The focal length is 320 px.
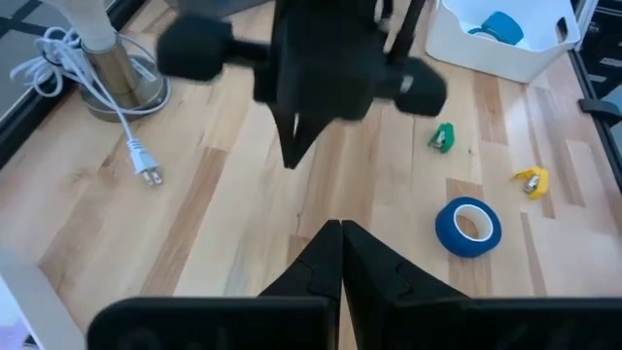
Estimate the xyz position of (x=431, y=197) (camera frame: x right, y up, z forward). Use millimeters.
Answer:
(139, -23, 371)

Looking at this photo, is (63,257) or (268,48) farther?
(63,257)

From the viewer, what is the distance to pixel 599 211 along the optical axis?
15.15 inches

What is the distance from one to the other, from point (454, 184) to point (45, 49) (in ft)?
1.633

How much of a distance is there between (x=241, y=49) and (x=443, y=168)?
0.971 feet

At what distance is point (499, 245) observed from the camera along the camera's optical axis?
1.141 feet

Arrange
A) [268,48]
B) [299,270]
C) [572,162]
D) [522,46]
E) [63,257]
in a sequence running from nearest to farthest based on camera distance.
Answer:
[299,270] → [268,48] → [63,257] → [572,162] → [522,46]

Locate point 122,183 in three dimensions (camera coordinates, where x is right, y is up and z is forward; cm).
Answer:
(-20.7, -0.6, 34.1)

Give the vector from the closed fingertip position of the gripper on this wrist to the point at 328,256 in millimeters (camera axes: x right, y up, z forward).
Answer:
(-6, 0, -33)

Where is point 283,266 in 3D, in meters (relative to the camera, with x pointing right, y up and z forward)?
(-0.030, -0.088, 0.313)

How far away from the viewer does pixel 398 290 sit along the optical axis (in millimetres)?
61

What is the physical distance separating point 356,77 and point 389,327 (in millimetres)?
110

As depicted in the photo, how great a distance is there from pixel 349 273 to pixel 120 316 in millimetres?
63

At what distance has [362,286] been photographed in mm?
76

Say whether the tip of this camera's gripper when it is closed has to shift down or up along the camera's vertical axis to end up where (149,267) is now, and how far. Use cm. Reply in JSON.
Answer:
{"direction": "down", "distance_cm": 6.7}

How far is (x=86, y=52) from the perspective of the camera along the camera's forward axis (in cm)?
33.0

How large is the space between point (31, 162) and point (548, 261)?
22.80 inches

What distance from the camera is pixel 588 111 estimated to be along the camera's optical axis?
18.62 inches

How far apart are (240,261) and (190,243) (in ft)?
0.175

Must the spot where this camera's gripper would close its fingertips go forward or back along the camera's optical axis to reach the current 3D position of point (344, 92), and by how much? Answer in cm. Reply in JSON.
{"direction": "forward", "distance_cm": 3.8}

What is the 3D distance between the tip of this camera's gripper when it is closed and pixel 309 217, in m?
0.235

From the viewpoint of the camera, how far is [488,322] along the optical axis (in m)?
0.036

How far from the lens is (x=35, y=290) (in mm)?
242

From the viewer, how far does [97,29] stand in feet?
1.030

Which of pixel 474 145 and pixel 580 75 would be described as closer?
pixel 474 145

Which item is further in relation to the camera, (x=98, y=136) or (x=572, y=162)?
(x=572, y=162)

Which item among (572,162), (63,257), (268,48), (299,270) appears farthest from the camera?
(572,162)
